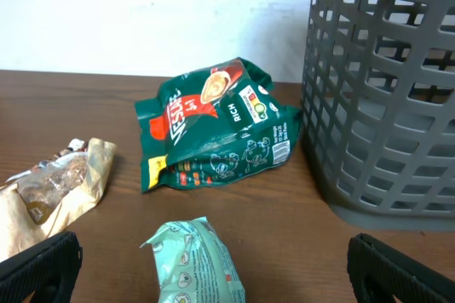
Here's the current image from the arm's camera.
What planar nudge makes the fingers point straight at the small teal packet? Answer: 1.0 cm to the left and 10.1 cm down, roughly.
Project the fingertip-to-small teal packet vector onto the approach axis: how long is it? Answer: The small teal packet is 6.9 cm ahead.
